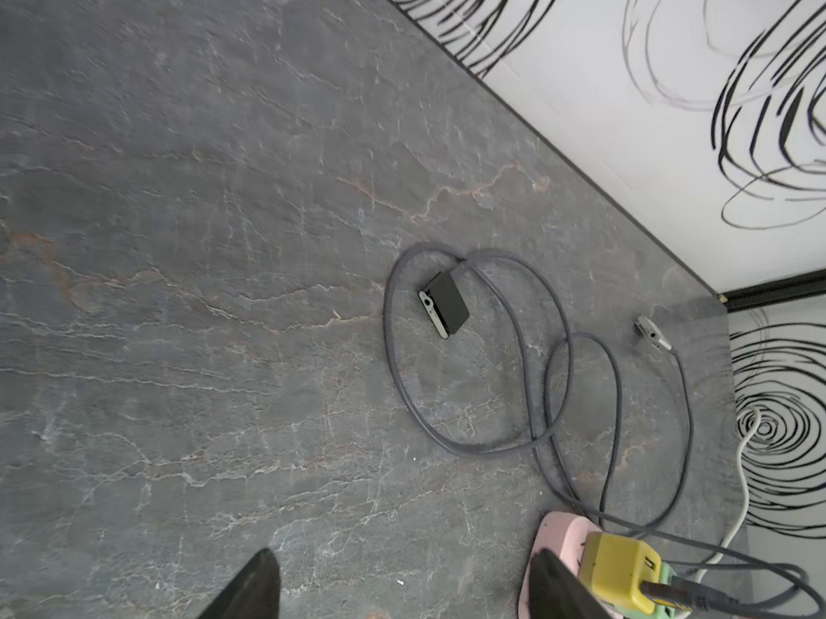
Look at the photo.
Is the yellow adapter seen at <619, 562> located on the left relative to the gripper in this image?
No

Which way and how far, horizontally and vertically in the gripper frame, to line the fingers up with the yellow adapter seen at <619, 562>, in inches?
6.1 inches right / 6.7 inches down

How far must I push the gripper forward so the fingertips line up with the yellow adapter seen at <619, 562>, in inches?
Around 4.7 inches

